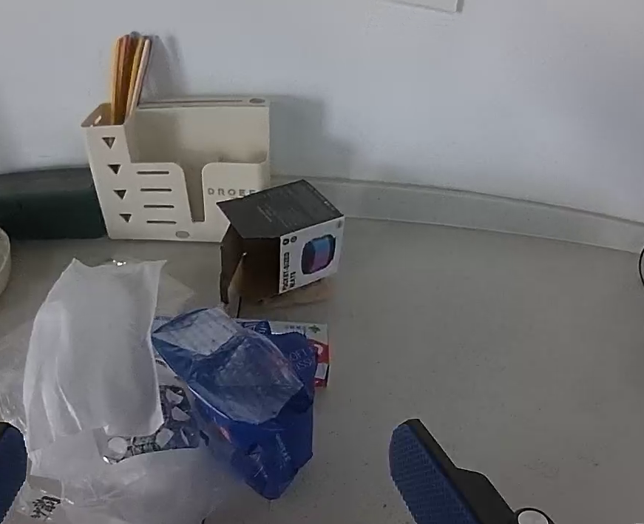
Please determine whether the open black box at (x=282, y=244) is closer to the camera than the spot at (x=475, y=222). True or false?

true

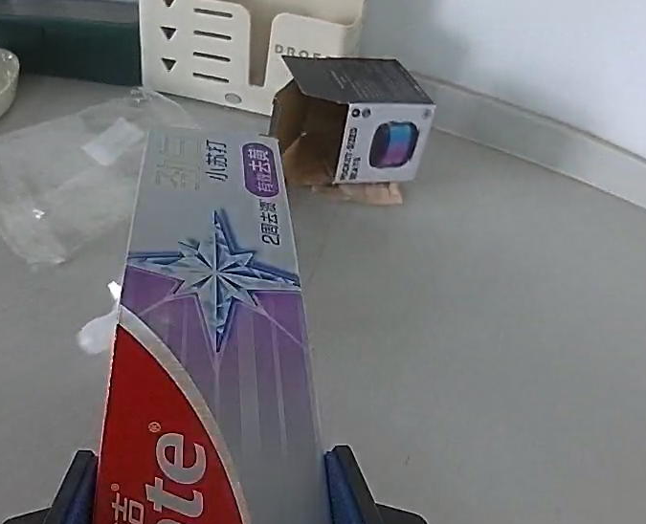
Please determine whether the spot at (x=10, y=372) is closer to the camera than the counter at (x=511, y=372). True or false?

true

